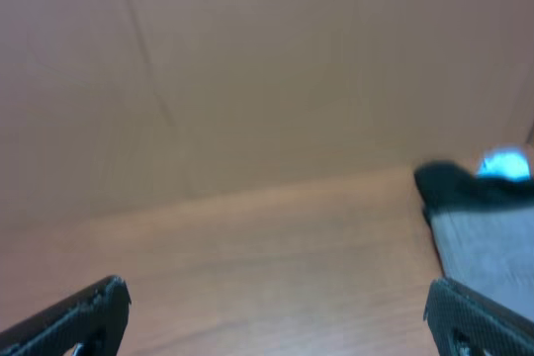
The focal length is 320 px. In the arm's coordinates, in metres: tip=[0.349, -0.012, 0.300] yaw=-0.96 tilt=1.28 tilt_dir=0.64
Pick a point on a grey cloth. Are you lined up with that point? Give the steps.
Grey cloth: at (518, 252)
Where the gripper would land if lowered straight down: below the picture
Gap right in the picture ≈ 0.281 m
Gap up in the picture ≈ 0.195 m
Picture right, in the arm's axes = (cos(yaw), sin(yaw)) = (cos(-0.96), sin(-0.96)) = (0.574, -0.819)
Picture up, in the arm's axes = (-sin(yaw), cos(yaw)) = (0.819, 0.574)
Move = gap right × picture right + gap up × picture up = 0.281 × (0.574, -0.819) + 0.195 × (0.819, 0.574) = (0.321, -0.118) m
Target = tip + move = (0.349, -0.012) + (0.321, -0.118) = (0.670, -0.130) m
Length of the move = √(0.321² + (-0.118)²) = 0.342 m
Lined up (within 0.02 m)? 0.342 ≥ 0.02, so no
